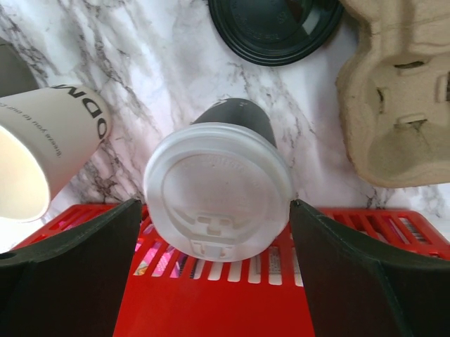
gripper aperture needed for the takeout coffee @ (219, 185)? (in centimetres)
About 8.3 centimetres, judging by the image.

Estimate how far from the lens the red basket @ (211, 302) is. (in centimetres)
Approximately 18.3 centimetres.

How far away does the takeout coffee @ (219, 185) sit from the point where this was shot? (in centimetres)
14.6 centimetres, roughly.

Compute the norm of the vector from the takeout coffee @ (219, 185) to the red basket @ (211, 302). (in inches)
Roughly 3.5 inches.

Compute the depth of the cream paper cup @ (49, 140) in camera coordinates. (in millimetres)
Roughly 184 millimetres.

